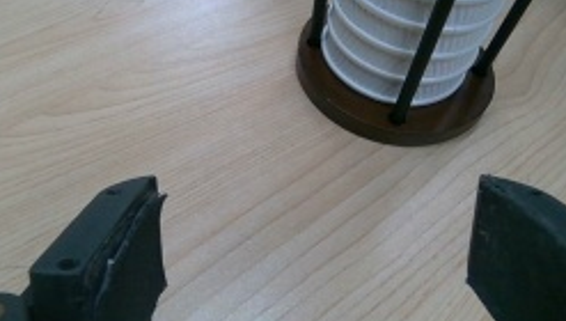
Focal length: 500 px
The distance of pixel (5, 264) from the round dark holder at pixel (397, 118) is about 7 inches.
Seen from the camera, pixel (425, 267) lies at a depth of 8 inches.
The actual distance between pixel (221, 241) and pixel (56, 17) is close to 7 inches.
